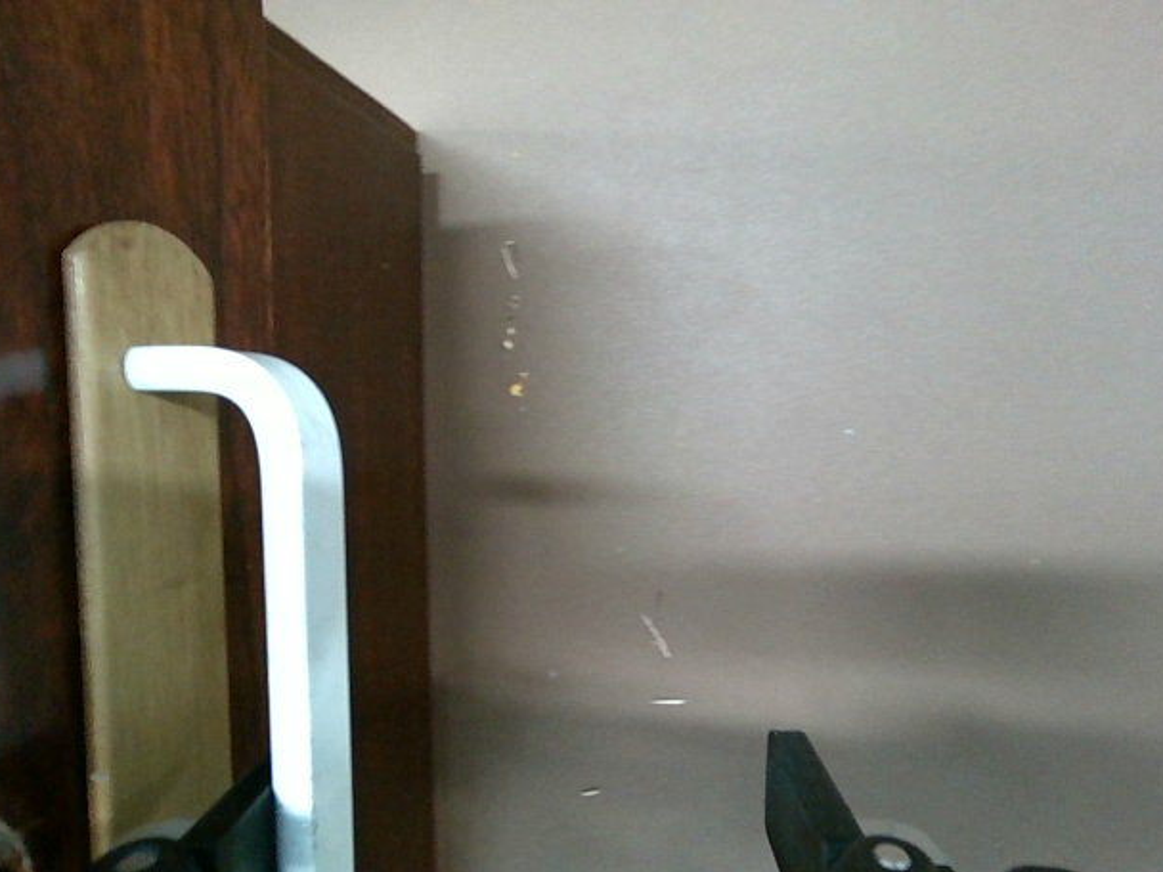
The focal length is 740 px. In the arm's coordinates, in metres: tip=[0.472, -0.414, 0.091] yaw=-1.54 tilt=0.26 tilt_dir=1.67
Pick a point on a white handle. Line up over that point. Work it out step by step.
White handle: pixel (287, 410)
Spot straight below the gripper: (644, 610)
Error right in the image: about -0.027 m
Error up in the image: about 0.077 m
Image right, in the arm's axes = (cos(yaw), sin(yaw)) = (cos(-1.54), sin(-1.54)) = (0.031, -1.000)
Image up, in the arm's axes = (-sin(yaw), cos(yaw)) = (1.000, 0.031)
Move = error right * image right + error up * image up = -0.027 * (0.031, -1.000) + 0.077 * (1.000, 0.031) = (0.076, 0.029) m
New position = tip + move = (0.472, -0.414) + (0.076, 0.029) = (0.548, -0.385) m
Distance to move = sqrt(0.076^2 + 0.029^2) = 0.081 m
Already lined up (within 0.02 m)? 0.081 >= 0.02, so no
